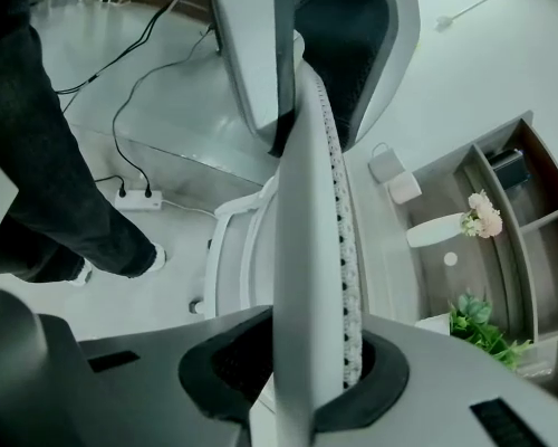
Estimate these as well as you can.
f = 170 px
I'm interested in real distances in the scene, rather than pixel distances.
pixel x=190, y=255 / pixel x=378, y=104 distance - 86.5 cm
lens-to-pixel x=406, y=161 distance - 64.0 cm
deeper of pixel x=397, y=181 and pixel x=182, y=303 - Pixel x=182, y=303
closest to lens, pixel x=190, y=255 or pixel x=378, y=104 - Pixel x=378, y=104
